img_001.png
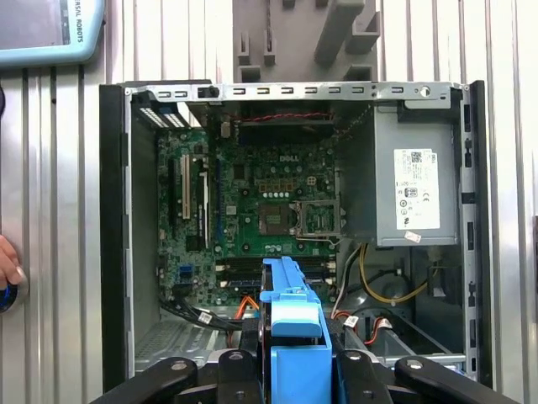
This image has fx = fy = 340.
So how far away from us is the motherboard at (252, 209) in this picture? 0.459 m
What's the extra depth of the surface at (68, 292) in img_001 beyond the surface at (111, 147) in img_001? 0.172 m
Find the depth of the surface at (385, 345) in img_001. 0.384 m
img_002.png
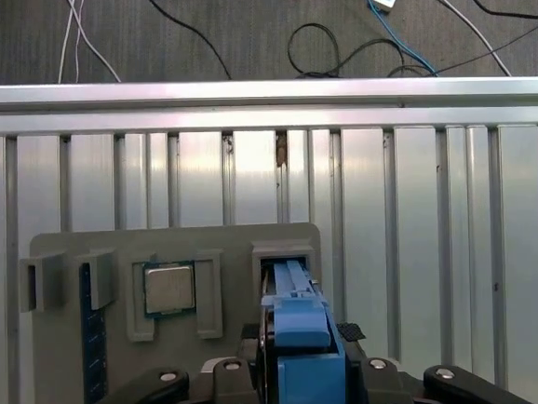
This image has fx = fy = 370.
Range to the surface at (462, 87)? 0.271 m
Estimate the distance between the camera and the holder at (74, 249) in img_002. 0.263 m
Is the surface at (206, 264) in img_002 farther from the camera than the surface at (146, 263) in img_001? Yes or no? no
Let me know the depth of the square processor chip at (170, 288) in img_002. 0.253 m
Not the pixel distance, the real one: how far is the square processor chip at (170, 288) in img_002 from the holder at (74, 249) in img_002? 0.076 m
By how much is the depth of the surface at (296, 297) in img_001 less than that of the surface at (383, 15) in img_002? 0.987 m
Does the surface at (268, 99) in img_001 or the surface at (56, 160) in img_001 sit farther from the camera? the surface at (56, 160) in img_001
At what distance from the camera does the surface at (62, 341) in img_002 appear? 0.263 m
